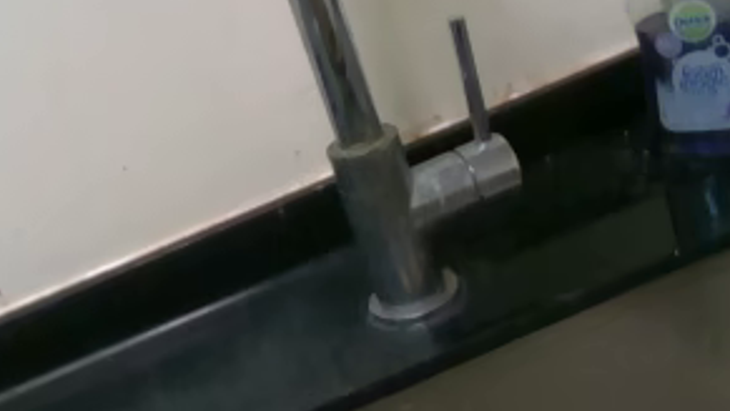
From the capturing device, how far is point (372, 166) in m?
0.350

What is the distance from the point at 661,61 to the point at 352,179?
167 mm

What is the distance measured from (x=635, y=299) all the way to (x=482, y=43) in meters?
0.159

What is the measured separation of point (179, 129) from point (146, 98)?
2.2 centimetres

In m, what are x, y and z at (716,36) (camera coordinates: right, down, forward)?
(0.157, -0.076, 0.394)

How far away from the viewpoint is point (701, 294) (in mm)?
358

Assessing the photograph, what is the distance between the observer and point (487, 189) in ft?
1.205

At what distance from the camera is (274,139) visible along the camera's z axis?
42.4cm

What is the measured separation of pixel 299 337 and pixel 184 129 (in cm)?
12.2

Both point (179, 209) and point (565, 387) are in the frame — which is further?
point (179, 209)

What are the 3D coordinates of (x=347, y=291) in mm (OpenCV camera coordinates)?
(-10, 42, 400)

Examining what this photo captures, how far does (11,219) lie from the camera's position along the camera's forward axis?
406mm

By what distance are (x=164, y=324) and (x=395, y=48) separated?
7.39 inches

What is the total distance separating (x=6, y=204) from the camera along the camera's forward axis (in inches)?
15.87

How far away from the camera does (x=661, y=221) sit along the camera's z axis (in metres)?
0.375

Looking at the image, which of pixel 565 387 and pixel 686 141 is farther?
pixel 686 141

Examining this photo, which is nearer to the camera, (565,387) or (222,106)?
(565,387)

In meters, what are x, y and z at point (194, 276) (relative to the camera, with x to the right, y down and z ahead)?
(-0.090, 0.037, 0.421)

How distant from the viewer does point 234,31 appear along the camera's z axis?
1.325 feet

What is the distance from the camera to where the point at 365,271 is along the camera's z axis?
409 millimetres

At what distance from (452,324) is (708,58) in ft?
0.567
